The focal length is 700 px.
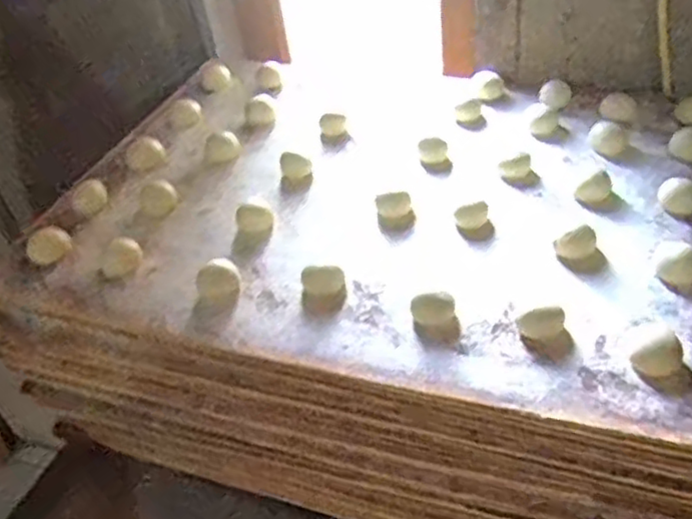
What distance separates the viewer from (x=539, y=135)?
0.683 metres

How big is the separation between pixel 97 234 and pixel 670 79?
0.584 m

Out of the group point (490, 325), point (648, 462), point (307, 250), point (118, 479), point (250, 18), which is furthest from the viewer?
point (250, 18)

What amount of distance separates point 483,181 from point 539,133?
10.1 centimetres

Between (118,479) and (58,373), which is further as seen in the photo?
(118,479)

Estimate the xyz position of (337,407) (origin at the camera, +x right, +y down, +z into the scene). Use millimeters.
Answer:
(-6, 111, 524)

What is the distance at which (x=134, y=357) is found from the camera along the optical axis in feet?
1.930

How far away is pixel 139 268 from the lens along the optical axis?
0.601m

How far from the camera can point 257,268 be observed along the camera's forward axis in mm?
582

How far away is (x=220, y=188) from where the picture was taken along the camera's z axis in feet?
2.211

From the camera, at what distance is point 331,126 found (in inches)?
28.46

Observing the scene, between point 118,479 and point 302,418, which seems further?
point 118,479

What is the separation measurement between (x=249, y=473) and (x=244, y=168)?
289 mm

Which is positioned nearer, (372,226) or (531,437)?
(531,437)

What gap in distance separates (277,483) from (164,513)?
0.396 ft

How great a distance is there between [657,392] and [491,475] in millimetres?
134

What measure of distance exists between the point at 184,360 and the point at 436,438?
20.9 cm

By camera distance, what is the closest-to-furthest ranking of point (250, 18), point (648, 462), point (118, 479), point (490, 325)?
point (648, 462) → point (490, 325) → point (118, 479) → point (250, 18)

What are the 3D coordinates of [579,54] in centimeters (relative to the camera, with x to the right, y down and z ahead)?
(24.7, -21.7, 72.8)

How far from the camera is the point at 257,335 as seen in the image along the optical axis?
0.528 metres

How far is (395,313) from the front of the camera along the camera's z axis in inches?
20.59

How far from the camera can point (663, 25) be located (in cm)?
67.7

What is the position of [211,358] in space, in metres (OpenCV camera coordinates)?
(-0.103, 0.076, 0.546)
